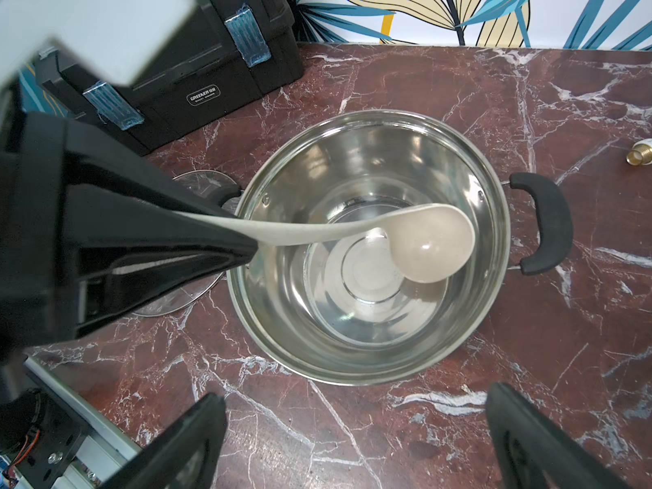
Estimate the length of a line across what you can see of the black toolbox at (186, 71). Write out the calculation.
True size ≈ 39.2 cm
Opposite edges: (72, 112), (293, 34)
Apparent size = sqrt((293 - 72)^2 + (112 - 34)^2) = 234 px
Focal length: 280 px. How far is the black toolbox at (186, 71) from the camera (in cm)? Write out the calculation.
Distance = focal length * true size / apparent size = 280 * 39.2 / 234 = 46.9 cm
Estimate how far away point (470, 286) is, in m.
0.25
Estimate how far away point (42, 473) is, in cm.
32.9
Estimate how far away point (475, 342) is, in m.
0.30
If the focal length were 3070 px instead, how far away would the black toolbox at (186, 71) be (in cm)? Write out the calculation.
Distance = focal length * true size / apparent size = 3070 * 39.2 / 234 = 514.3 cm
